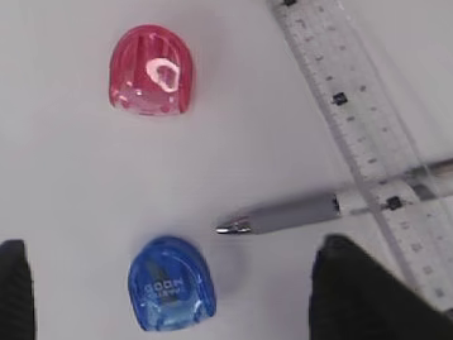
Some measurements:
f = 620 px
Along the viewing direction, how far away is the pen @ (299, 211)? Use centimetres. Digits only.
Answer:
27.8
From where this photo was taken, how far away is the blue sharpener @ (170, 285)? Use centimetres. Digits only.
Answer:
28.0
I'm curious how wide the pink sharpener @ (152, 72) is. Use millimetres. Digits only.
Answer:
38
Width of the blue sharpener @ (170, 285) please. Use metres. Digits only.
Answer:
0.038
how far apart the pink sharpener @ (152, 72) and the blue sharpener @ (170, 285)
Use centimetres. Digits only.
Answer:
9.6
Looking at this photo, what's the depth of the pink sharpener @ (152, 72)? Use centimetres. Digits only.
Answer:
27.8
